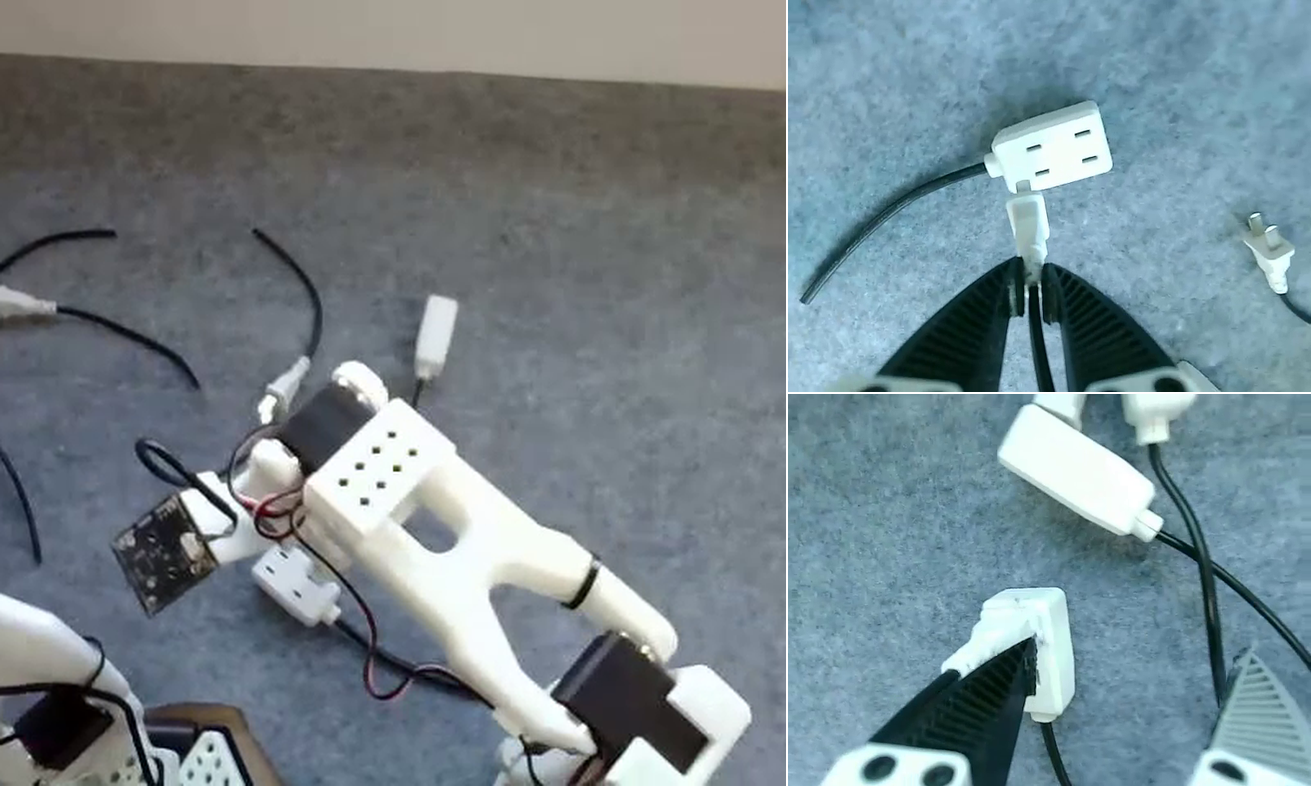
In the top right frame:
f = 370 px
> Which is farther away in this picture, point (884, 54) or point (1295, 133)?
Point (1295, 133) is deeper.
> Is point (1296, 242) nearer the camera than the two-prong plug near (1028, 224), or is it the reverse?
The two-prong plug near (1028, 224) is closer to the camera.
> Can you see whether point (1134, 201) or point (1143, 317) is farther from the camera?
Point (1143, 317), I'd say.
> Point (958, 357): less than 8 inches from camera? Write 1 for yes and 0 for no.
1
> What's the z-distance of point (979, 36) from the camera?
The depth is 6.0 inches.
